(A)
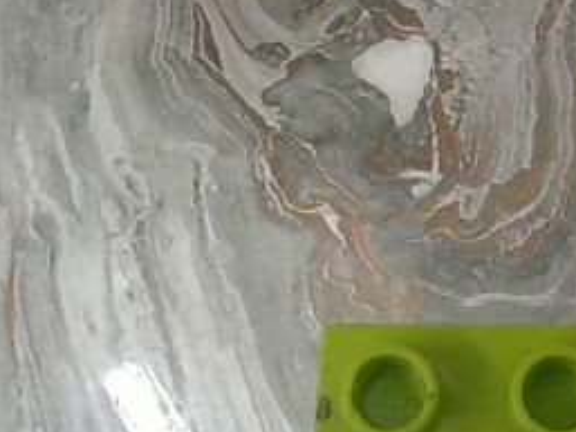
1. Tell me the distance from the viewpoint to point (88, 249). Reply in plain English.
Roughly 22.8 centimetres.
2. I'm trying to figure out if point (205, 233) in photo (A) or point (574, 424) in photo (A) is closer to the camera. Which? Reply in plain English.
Closer: point (574, 424) in photo (A)
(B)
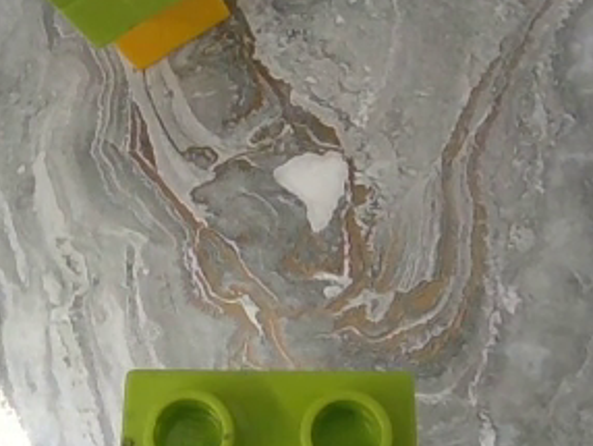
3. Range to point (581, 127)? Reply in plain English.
The depth is 20.2 centimetres.
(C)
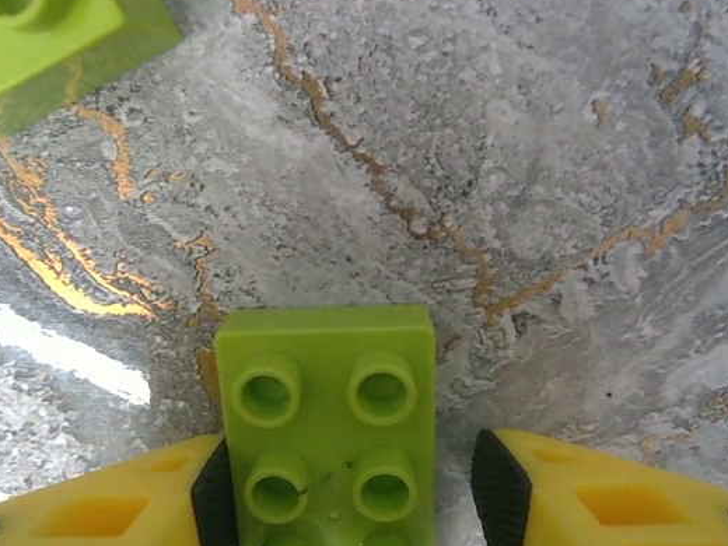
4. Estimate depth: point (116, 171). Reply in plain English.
It's 8.1 centimetres away.
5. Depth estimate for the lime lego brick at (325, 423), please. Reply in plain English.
Depth: 8.2 centimetres.
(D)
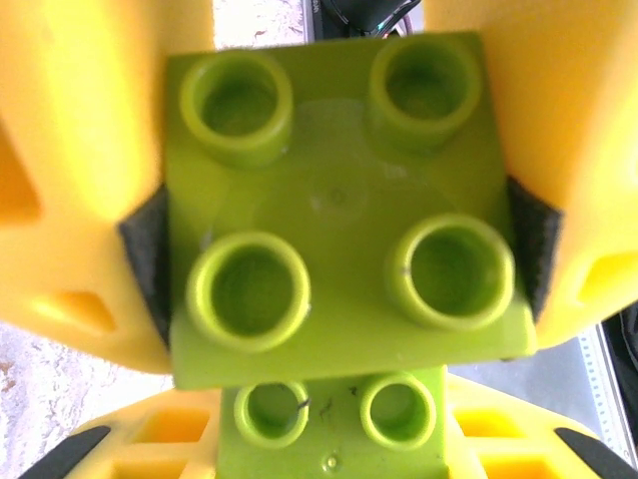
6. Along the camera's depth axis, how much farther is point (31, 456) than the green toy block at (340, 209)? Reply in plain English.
It's 11.6 centimetres deeper.
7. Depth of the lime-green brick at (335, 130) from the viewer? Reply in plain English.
Roughly 4.0 centimetres from the viewpoint.
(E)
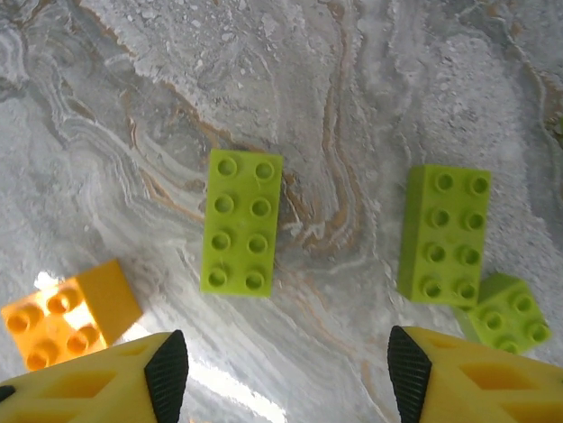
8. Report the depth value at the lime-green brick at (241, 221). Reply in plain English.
Estimated at 15.4 centimetres.
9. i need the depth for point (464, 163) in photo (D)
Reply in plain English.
The camera is 4.1 centimetres from point (464, 163) in photo (D).
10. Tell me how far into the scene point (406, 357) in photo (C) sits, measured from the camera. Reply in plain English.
Its depth is about 7.9 centimetres.
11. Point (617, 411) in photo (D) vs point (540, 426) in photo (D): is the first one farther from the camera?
Yes.
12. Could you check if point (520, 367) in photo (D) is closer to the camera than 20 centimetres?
No.
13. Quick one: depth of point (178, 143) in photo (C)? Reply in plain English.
Around 7.9 centimetres.
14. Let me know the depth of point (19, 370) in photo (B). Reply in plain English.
Its depth is about 22.0 centimetres.
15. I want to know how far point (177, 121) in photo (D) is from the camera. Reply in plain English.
Looks like 4.1 centimetres.
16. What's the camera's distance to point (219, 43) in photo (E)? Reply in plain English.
Approximately 17.0 centimetres.
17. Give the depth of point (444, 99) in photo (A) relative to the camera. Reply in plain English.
Roughly 19.5 centimetres.
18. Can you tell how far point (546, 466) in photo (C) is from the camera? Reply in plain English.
Somewhere near 7.6 centimetres.
